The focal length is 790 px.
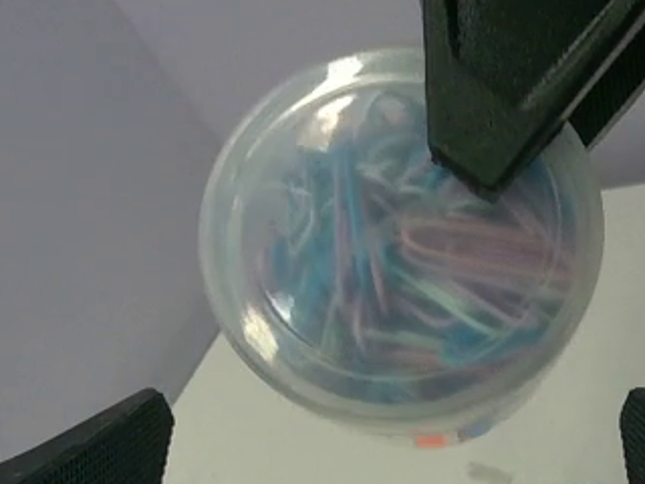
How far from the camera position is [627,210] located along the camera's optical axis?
0.676 meters

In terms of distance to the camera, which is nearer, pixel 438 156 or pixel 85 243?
pixel 438 156

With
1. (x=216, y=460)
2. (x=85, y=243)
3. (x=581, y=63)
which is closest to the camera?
(x=581, y=63)

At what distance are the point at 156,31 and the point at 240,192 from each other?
2.723ft

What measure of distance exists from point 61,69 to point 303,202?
778 millimetres

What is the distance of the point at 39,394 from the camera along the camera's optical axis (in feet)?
2.522

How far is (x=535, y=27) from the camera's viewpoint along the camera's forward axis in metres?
0.110

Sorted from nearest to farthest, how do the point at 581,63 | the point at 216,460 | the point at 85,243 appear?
1. the point at 581,63
2. the point at 216,460
3. the point at 85,243

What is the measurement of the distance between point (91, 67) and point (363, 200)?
31.64 inches

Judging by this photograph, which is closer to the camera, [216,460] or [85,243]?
[216,460]

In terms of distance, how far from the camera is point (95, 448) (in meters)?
0.122

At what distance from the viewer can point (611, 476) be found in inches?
19.11

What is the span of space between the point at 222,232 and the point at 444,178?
3.4cm

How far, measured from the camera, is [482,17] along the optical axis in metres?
0.112

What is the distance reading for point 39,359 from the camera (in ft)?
2.539

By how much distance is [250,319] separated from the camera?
11.6cm

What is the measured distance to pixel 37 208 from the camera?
0.795 meters

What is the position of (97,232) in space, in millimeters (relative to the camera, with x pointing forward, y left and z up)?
(842, 226, 7)

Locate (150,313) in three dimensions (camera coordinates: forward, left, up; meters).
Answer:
(0.878, 0.184, -0.079)

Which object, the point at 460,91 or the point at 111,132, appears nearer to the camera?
the point at 460,91

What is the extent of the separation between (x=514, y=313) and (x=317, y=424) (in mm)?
601

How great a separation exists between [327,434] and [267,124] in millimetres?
576

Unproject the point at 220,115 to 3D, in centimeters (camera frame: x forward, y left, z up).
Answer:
(95.8, 11.5, 14.5)
